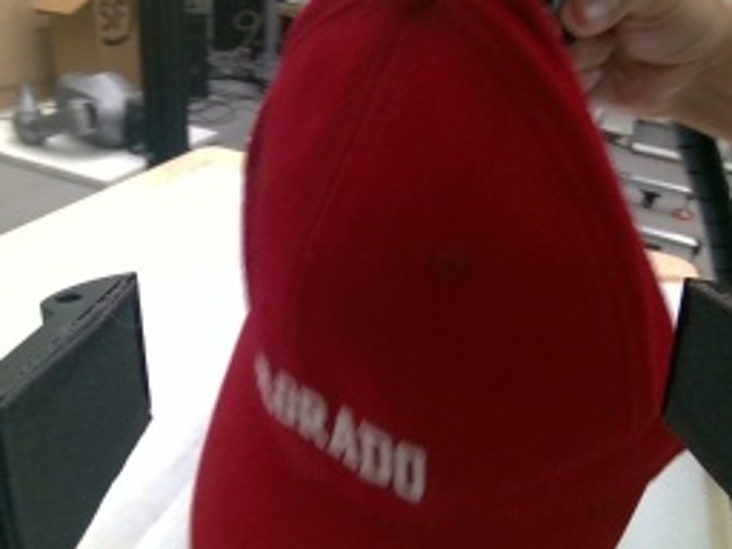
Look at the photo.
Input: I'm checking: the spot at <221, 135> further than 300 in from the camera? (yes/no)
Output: No.
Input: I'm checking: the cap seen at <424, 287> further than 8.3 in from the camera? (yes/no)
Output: No.
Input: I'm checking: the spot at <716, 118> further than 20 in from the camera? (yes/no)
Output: No.
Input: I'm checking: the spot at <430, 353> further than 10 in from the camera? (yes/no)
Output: No.
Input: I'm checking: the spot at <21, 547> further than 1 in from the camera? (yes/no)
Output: Yes.
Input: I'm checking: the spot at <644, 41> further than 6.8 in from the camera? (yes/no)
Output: Yes.
